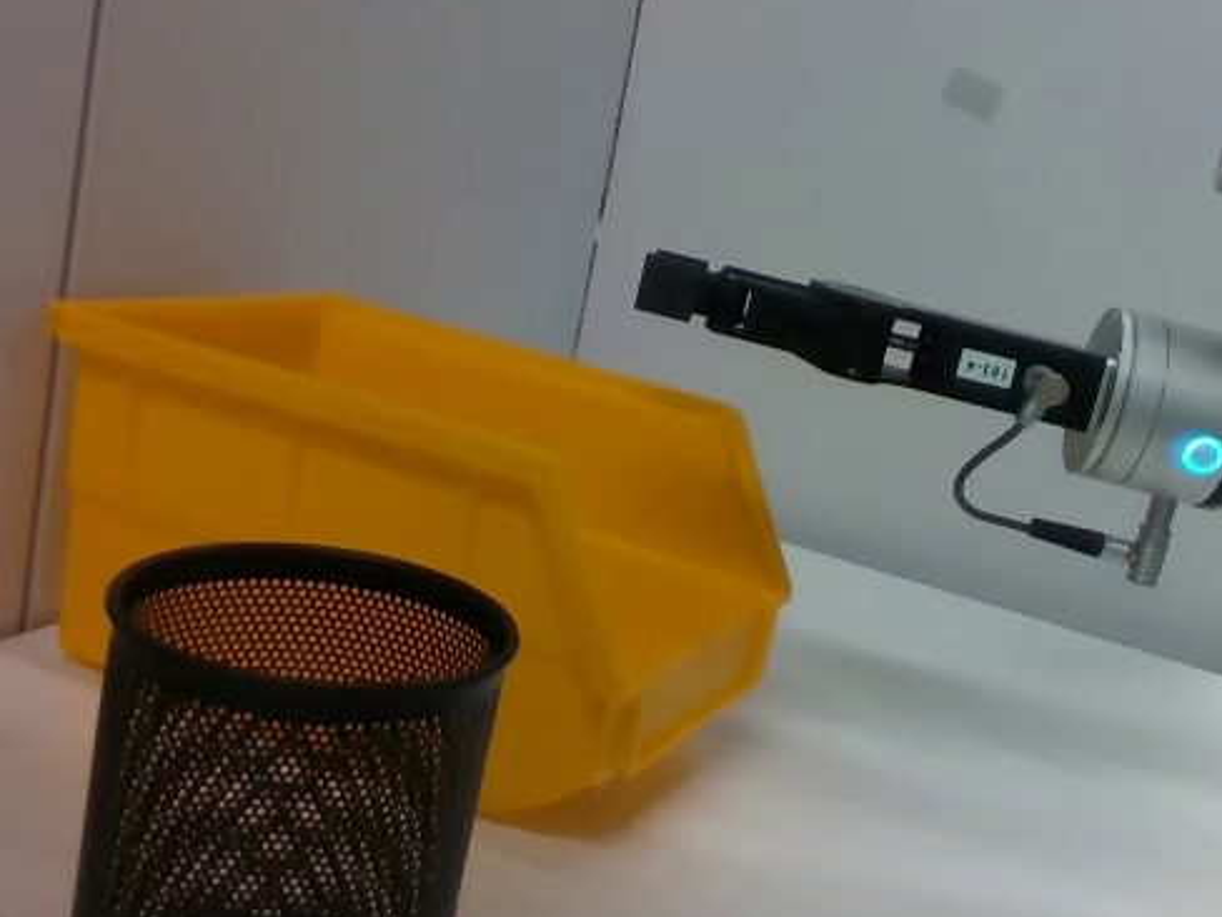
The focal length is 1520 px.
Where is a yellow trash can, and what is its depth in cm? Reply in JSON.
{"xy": [379, 507], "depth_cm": 45.4}
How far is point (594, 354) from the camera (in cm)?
90.1
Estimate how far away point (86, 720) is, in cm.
47.9
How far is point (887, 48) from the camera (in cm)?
83.0
